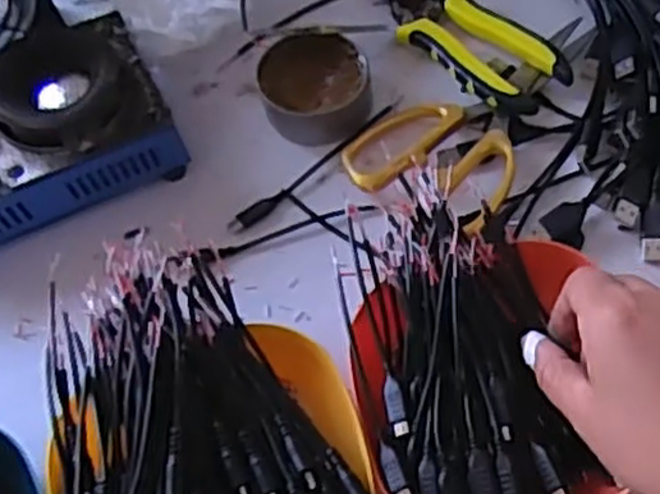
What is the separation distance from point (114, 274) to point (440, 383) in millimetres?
160

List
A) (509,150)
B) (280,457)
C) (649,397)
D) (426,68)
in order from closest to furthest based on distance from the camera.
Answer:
(649,397) < (280,457) < (509,150) < (426,68)

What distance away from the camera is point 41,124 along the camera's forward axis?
1.591 feet

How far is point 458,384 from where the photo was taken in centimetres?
38.5

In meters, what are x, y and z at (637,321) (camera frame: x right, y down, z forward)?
(0.121, 0.029, 0.320)

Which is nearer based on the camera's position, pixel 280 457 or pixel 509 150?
pixel 280 457

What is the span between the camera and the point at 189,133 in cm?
53.5

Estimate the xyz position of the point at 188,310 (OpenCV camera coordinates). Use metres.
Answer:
(-0.065, 0.031, 0.429)

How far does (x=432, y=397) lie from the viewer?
0.39 meters

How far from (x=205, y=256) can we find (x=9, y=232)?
4.95 inches

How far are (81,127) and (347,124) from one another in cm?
14.2

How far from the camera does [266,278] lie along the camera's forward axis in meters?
0.48

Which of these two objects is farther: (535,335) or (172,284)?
(172,284)

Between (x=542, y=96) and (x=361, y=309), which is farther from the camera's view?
(x=542, y=96)

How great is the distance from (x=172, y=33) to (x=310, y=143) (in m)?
0.10

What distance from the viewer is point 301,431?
0.39 meters

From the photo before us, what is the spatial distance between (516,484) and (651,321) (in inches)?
3.78

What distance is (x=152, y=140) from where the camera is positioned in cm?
48.8

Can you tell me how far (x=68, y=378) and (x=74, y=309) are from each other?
36 mm

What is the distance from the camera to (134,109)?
492 millimetres

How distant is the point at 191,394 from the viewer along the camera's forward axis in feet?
1.31

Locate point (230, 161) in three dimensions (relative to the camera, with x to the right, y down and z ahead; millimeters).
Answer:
(-54, -49, 522)

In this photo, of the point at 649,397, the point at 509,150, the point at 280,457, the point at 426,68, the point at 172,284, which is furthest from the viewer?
the point at 426,68
